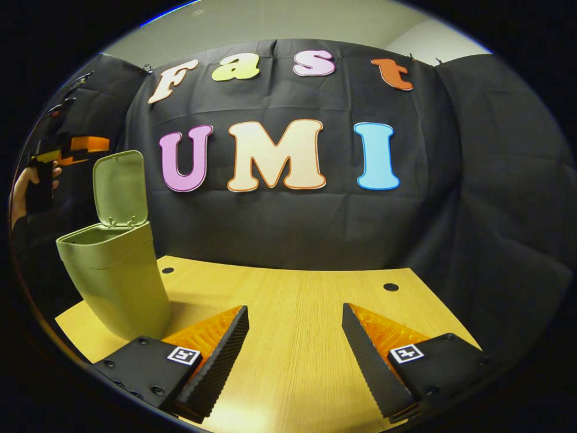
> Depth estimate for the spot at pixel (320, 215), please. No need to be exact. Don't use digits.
Six hundred sixty-eight millimetres.
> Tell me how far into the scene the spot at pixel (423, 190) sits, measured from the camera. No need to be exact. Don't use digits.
Six hundred three millimetres.
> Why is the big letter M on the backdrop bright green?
It's actually cream with an orange edge.
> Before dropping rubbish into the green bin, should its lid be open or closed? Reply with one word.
Open
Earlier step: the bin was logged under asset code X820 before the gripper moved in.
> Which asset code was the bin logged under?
The bin was logged under asset code X820.
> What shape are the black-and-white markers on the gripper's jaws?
Square
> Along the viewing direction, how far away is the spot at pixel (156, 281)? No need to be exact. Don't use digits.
Three hundred sixty-two millimetres.
